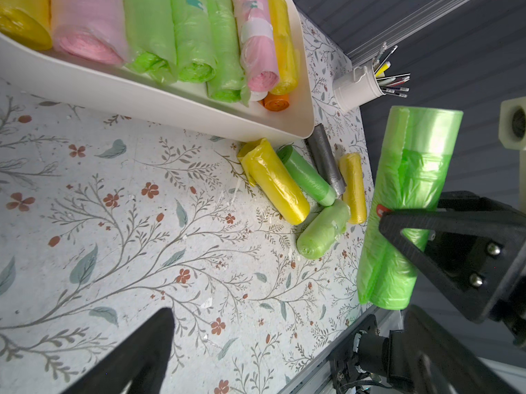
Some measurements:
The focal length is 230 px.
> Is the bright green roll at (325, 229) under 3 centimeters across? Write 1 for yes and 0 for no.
0
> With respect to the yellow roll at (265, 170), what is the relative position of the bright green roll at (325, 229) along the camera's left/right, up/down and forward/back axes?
right by 9.7 centimeters, down by 9.0 centimeters and forward by 7.4 centimeters
